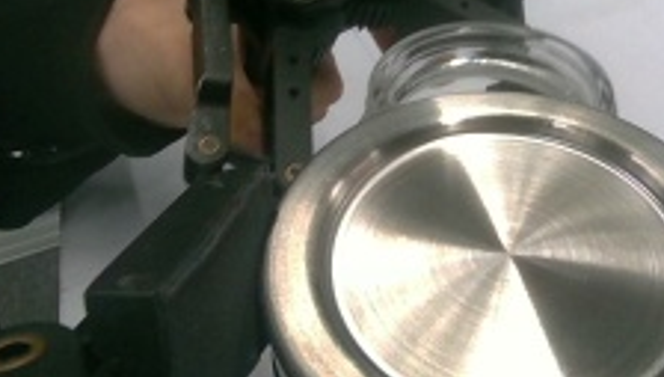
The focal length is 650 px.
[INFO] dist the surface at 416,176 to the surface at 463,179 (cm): 0.7
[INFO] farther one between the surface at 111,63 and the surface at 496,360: surface at 111,63
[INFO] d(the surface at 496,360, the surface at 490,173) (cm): 2.8
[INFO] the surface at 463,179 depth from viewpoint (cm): 9.1
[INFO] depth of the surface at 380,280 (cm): 8.4
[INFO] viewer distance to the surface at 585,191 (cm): 8.7
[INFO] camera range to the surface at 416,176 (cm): 9.3
